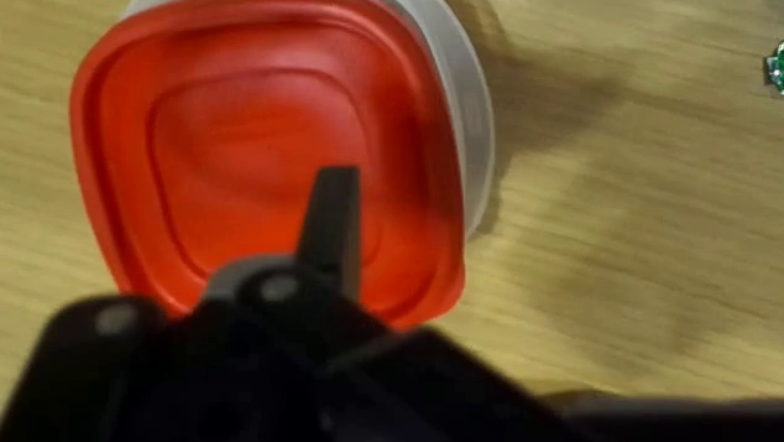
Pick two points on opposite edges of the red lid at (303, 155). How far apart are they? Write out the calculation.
True size ~ 11.6 cm
Opposite edges: (77, 166), (455, 149)
Apparent size = sqrt((455 - 77)**2 + (166 - 149)**2) = 378 px
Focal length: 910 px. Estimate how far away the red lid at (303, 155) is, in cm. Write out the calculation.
Distance = focal length * true size / apparent size = 910 * 11.6 / 378 = 27.9 cm
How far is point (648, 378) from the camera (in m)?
0.375
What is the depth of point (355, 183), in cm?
14.5
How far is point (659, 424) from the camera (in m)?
0.094
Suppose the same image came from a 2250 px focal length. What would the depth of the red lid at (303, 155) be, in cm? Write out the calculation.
Distance = focal length * true size / apparent size = 2250 * 11.6 / 378 = 69.0 cm
